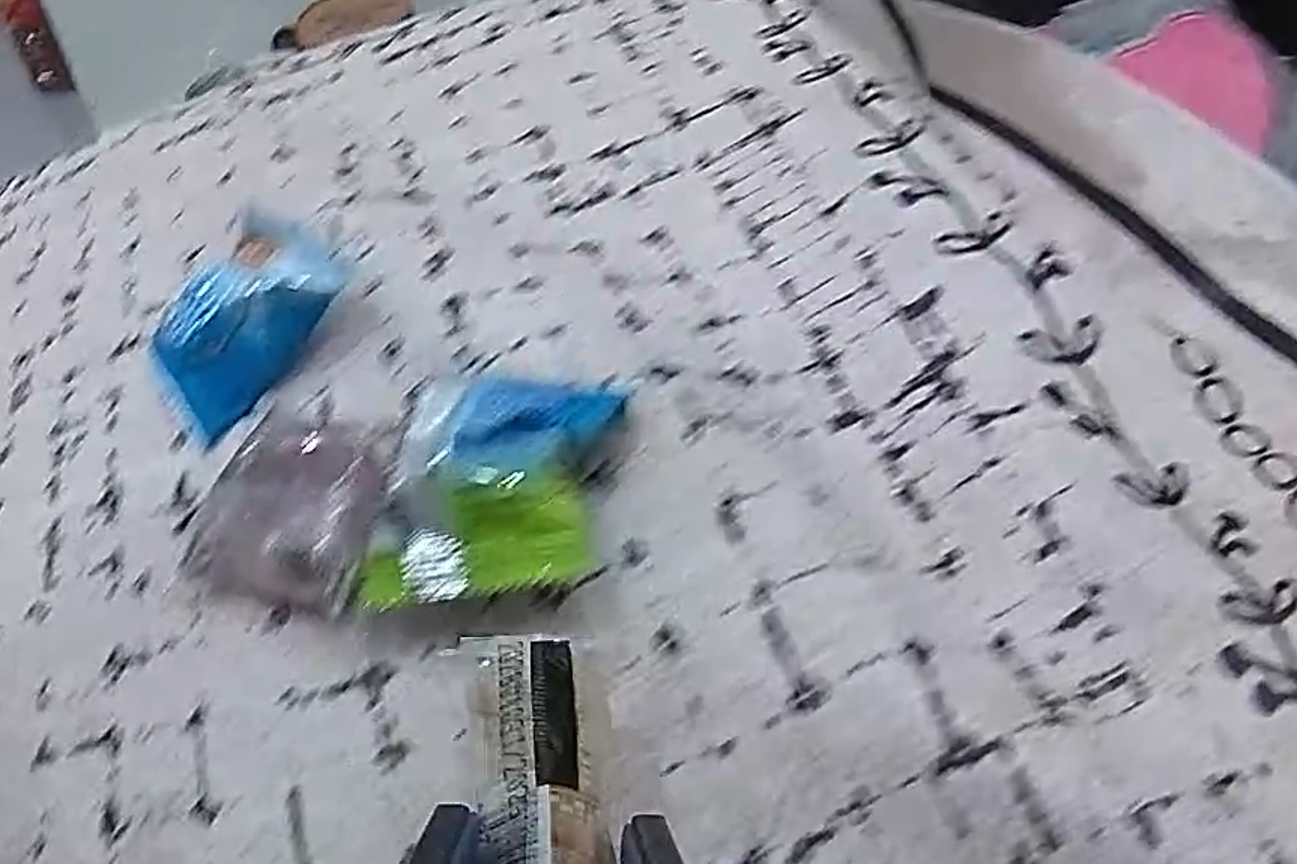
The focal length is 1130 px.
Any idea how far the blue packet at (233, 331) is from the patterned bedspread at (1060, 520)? 202 millimetres
